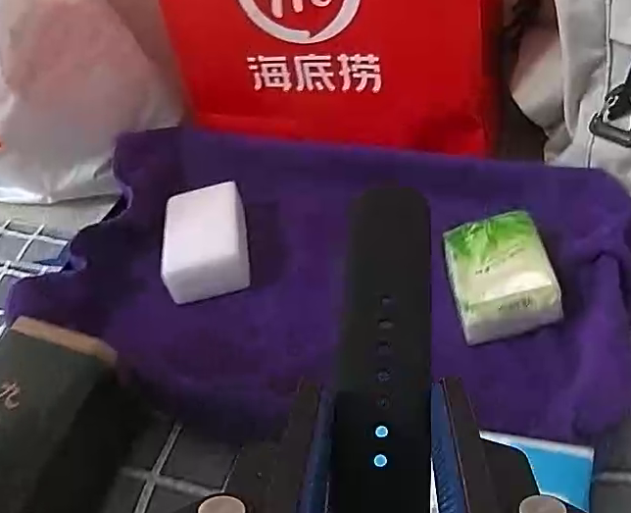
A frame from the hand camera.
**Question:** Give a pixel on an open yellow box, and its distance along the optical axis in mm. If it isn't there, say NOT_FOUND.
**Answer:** NOT_FOUND

